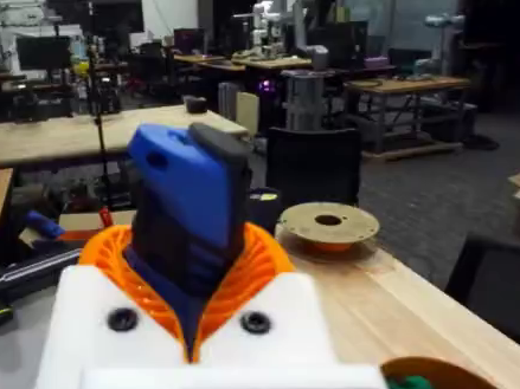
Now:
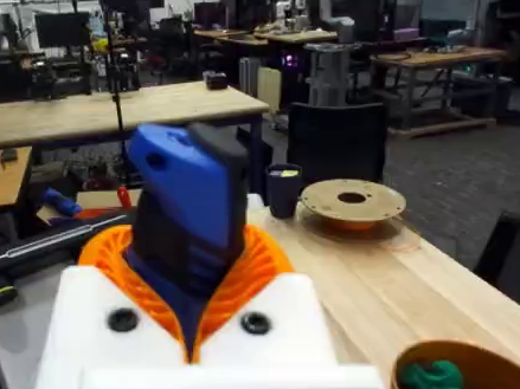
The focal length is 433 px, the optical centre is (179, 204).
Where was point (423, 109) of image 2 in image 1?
[394, 134]
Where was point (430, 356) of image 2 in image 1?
[404, 372]
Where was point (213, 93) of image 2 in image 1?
[194, 117]
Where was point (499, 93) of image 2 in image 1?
[464, 120]
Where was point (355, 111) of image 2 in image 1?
[331, 136]
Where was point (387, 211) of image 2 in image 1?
[362, 233]
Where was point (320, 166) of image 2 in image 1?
[298, 189]
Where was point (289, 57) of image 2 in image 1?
[266, 82]
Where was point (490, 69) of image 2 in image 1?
[456, 96]
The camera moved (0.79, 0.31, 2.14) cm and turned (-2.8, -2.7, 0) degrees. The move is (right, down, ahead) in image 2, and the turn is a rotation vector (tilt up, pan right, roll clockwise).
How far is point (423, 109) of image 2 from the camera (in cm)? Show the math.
In image 1: (394, 134)
Lens distortion: small
Without the rotation = (394, 134) rotated by (2.8, 2.7, 0) degrees = (422, 110)
Parallax in x = 422 - 423 = -1 px, too small to triangulate
Depth: about 415.6 cm
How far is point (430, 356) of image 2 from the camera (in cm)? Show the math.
In image 1: (404, 372)
Lens distortion: small
Without the rotation = (404, 372) rotated by (2.8, 2.7, 0) degrees = (426, 352)
Parallax in x = 426 - 430 = -4 px, too small to triangulate
Depth: about 46.2 cm
